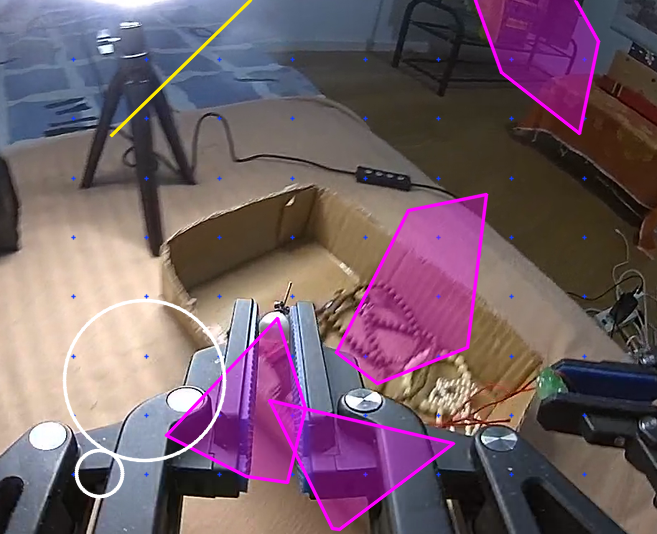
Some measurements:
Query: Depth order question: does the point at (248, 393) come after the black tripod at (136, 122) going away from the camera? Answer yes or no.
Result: No.
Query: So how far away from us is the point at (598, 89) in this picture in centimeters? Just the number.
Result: 153.7
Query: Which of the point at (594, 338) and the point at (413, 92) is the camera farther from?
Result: point at (413, 92)
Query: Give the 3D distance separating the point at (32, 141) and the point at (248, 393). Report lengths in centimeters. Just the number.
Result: 55.5
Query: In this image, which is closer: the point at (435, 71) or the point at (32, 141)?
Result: point at (32, 141)
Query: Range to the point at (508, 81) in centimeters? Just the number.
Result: 225.5
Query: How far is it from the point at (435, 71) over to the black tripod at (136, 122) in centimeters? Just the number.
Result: 198.8
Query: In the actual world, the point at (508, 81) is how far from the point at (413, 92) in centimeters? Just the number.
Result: 90.9
